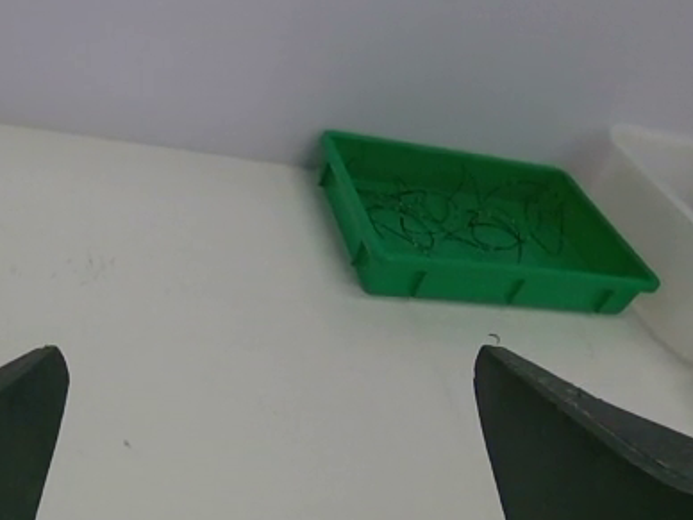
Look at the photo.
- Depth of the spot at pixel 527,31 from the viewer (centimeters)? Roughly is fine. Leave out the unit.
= 87
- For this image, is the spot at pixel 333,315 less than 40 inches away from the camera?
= yes
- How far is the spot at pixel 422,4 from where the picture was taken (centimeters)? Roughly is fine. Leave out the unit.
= 81
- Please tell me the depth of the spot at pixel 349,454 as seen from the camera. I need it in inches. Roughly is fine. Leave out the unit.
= 22
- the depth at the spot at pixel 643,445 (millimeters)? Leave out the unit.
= 94
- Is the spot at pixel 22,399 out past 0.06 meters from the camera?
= yes
